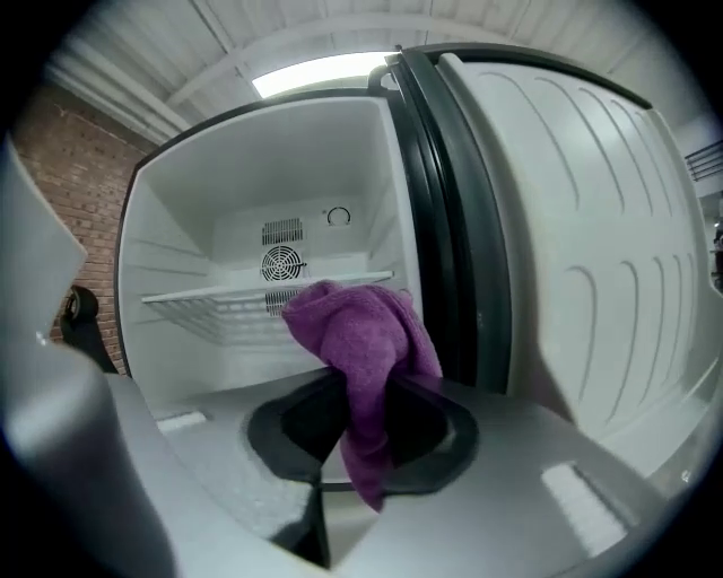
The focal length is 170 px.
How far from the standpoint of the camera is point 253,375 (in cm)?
30.9

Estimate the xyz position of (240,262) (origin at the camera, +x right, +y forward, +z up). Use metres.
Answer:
(-0.262, 0.318, 0.049)

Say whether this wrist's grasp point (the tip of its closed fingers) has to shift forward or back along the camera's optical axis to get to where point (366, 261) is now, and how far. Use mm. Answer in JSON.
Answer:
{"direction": "forward", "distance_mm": 222}

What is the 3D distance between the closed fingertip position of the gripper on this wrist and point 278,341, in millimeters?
278

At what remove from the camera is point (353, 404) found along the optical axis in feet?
0.292

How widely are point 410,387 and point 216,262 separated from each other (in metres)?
0.435

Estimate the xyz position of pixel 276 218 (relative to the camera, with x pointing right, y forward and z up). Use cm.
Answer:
(-18.1, 32.2, 14.0)

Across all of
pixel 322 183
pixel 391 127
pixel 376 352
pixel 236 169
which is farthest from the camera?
pixel 322 183

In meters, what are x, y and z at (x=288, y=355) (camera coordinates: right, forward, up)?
(-0.151, 0.320, -0.143)

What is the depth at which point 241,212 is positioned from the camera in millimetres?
311

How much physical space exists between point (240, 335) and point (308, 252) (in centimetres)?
23.5

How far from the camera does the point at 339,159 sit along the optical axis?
0.218m

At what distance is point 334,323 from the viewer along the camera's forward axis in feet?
0.326

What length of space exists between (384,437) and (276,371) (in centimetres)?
30.5

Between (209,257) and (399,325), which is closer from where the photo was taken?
(399,325)

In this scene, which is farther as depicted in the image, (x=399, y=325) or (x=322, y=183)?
(x=322, y=183)

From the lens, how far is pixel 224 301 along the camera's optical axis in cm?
31.3

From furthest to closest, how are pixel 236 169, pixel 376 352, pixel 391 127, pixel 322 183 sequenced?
pixel 322 183 → pixel 236 169 → pixel 391 127 → pixel 376 352

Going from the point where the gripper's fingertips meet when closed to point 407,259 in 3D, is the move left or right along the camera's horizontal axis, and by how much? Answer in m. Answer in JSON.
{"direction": "right", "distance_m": 0.043}

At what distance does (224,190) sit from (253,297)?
0.706 feet

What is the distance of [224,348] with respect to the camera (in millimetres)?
308

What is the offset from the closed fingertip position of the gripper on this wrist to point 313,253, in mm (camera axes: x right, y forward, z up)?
(-89, 217, 116)

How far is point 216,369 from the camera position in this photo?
0.278 m

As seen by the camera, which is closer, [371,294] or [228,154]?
[371,294]

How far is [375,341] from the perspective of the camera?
0.303 feet

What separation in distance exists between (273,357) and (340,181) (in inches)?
14.48

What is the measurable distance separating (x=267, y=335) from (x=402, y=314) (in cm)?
32.4
